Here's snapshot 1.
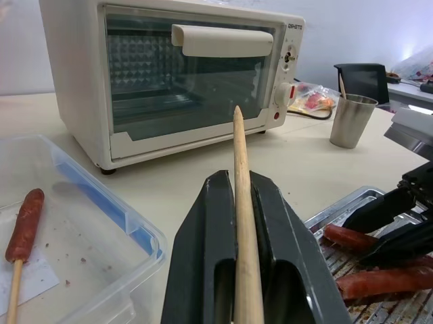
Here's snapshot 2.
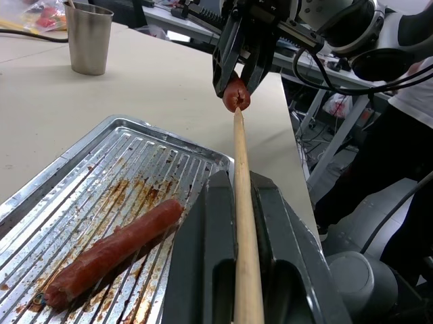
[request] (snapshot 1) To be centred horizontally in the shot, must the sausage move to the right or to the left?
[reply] right
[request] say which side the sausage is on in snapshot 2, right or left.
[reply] left
